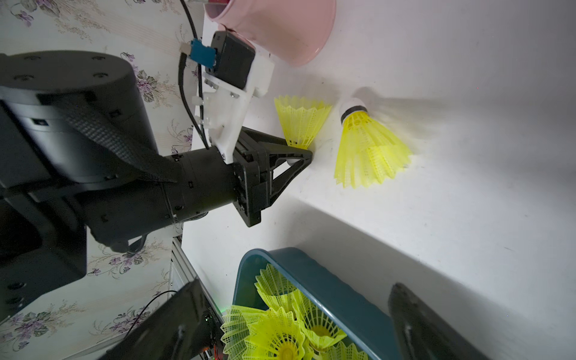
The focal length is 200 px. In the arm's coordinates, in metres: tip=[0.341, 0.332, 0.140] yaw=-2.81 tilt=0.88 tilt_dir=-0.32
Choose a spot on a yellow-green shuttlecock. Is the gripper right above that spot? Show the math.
Yellow-green shuttlecock: pixel (373, 154)
Where the gripper would land: (386, 240)
Error right in the image ≈ -0.008 m
Error up in the image ≈ 0.075 m
Image right, in the arm's axes = (cos(yaw), sin(yaw)) = (cos(-2.81), sin(-2.81)) = (-0.946, -0.326)
Image up, in the arm's axes = (-sin(yaw), cos(yaw)) = (0.326, -0.946)
Move = error right * image right + error up * image up = -0.008 * (-0.946, -0.326) + 0.075 * (0.326, -0.946) = (0.032, -0.068) m
New position = tip + move = (0.341, 0.332) + (0.032, -0.068) = (0.373, 0.264) m
Length of the move = sqrt(0.032^2 + (-0.068)^2) = 0.075 m
Lined up (within 0.02 m)? 0.075 >= 0.02, so no
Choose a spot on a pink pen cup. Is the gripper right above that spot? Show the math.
Pink pen cup: pixel (289, 26)
Where the gripper would land: (386, 240)
Error right in the image ≈ -0.076 m
Error up in the image ≈ 0.200 m
Image right, in the arm's axes = (cos(yaw), sin(yaw)) = (cos(-2.81), sin(-2.81)) = (-0.946, -0.326)
Image up, in the arm's axes = (-sin(yaw), cos(yaw)) = (0.326, -0.946)
Move = error right * image right + error up * image up = -0.076 * (-0.946, -0.326) + 0.200 * (0.326, -0.946) = (0.137, -0.164) m
New position = tip + move = (0.341, 0.332) + (0.137, -0.164) = (0.478, 0.168) m
Length of the move = sqrt(0.137^2 + (-0.164)^2) = 0.214 m
Lined up (within 0.02 m)? 0.214 >= 0.02, so no
